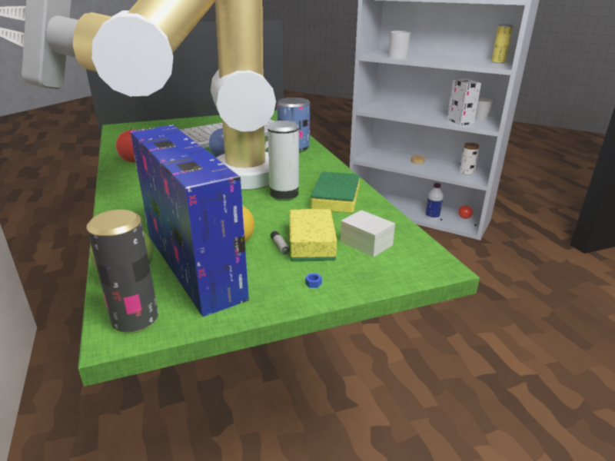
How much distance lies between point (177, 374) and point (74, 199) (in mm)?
1395

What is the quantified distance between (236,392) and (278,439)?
18.8 cm

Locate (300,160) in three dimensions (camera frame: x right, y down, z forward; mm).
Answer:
(-14, -154, 1023)

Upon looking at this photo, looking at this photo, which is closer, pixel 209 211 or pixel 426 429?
pixel 209 211

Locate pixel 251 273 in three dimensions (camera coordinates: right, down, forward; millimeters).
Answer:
(-76, 59, 634)

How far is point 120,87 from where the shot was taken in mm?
637

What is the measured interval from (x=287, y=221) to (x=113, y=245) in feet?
1.12

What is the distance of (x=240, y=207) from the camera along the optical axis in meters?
0.52

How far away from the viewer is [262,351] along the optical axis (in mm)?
1389

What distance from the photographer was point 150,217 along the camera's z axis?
2.209 ft

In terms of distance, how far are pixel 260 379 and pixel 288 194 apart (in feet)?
2.21

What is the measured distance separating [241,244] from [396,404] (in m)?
0.87

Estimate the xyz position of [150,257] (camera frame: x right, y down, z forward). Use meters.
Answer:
(-0.206, 0.036, 0.611)

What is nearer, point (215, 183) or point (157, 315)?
point (215, 183)

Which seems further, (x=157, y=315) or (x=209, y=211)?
(x=157, y=315)

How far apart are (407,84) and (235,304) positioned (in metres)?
1.76

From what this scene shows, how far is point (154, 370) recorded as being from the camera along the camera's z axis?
1319mm

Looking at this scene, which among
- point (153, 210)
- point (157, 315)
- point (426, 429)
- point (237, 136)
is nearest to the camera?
point (157, 315)

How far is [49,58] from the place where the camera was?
0.68m

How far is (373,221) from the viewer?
27.19 inches

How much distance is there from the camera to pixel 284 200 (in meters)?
0.84

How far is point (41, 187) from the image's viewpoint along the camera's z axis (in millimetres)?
2434

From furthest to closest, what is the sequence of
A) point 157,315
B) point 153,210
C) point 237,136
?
point 237,136 → point 153,210 → point 157,315
